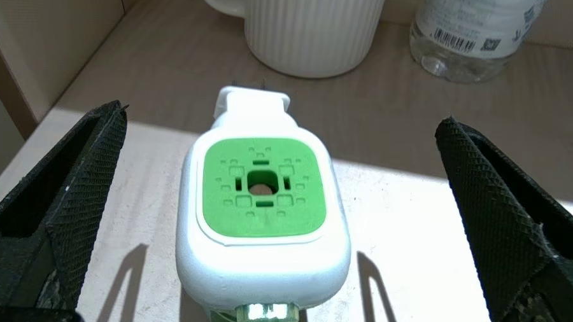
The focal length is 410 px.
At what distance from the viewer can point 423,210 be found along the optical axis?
9.37 inches

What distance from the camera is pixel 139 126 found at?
259 mm

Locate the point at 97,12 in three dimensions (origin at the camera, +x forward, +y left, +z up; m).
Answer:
(0.269, 0.133, 0.104)

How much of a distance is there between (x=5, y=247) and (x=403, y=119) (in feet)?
0.82

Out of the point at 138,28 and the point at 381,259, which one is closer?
the point at 381,259

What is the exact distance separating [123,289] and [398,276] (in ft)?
0.45

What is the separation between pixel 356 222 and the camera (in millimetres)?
230

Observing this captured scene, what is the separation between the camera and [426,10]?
0.28 metres

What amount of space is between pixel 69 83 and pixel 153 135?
67mm

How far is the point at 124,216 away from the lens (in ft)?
0.75

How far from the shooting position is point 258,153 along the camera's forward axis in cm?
12.6

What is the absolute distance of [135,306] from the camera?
19.7 centimetres

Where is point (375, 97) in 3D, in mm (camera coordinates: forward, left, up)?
(288, -61, 45)

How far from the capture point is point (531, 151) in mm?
273

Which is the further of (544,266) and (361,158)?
(361,158)

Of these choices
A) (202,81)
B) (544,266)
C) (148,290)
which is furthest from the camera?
(202,81)

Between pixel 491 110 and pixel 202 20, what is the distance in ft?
0.74

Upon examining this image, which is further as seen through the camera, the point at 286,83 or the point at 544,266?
the point at 286,83

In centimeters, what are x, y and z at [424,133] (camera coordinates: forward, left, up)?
(27.3, -8.9, 1.9)

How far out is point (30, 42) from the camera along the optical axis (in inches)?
8.23

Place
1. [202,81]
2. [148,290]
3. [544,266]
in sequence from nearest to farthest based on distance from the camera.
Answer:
[544,266]
[148,290]
[202,81]

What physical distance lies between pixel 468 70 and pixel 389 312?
6.93 inches

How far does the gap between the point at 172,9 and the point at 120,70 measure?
0.08 metres
